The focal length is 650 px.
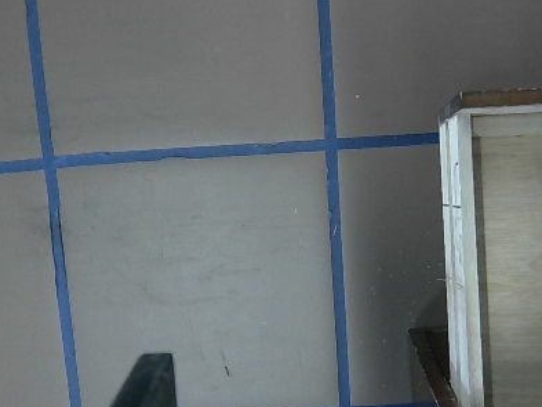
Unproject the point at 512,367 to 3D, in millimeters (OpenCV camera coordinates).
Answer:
(162, 110, 423)

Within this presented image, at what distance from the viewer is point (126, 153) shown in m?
0.56

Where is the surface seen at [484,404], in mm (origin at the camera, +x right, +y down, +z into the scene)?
(140, 132, 414)

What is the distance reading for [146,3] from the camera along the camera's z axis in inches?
21.22

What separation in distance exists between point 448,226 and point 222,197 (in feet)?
0.68

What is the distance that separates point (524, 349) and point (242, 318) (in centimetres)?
24.2

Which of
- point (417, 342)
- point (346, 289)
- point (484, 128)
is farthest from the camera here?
point (346, 289)

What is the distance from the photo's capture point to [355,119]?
536mm

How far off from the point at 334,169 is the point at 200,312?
17.0 cm

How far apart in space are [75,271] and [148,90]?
168 mm

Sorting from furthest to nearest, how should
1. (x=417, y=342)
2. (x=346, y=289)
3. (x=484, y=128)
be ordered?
(x=346, y=289), (x=417, y=342), (x=484, y=128)

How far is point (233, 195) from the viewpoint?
55.3 cm

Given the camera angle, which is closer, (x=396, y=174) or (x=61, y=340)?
(x=396, y=174)

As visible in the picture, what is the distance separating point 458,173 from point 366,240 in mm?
174

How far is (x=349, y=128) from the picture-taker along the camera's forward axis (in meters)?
0.54

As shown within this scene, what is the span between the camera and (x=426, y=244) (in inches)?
21.43

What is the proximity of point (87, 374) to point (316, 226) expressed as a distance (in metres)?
0.24

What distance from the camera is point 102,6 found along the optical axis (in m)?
0.54

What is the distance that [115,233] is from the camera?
565mm

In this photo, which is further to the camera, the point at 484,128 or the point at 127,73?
the point at 127,73

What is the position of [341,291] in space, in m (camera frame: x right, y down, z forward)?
(0.061, 0.076, 0.555)

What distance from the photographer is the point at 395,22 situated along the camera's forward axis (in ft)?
1.72
